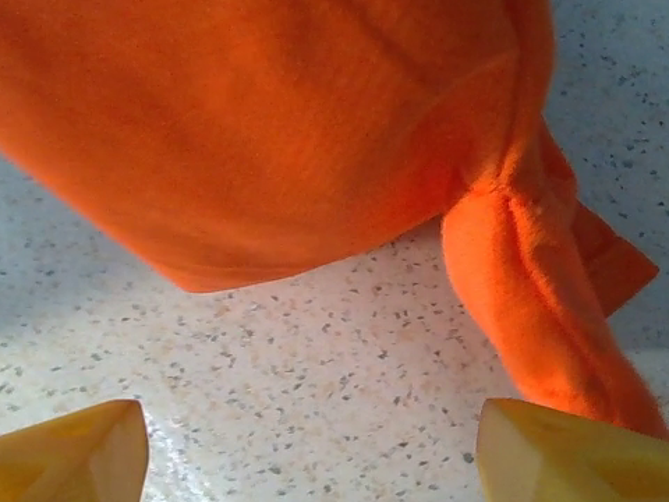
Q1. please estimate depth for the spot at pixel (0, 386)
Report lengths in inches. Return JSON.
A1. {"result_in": 9.2}

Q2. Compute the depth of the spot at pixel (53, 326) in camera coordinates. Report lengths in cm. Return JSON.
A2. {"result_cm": 23.6}

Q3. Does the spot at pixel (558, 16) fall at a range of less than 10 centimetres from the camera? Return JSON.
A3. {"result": false}

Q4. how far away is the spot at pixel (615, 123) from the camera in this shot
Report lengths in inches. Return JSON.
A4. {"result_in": 8.5}

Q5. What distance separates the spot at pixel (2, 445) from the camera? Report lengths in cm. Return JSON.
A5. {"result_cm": 7.3}

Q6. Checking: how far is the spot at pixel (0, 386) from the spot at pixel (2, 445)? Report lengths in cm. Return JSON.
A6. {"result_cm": 19.2}

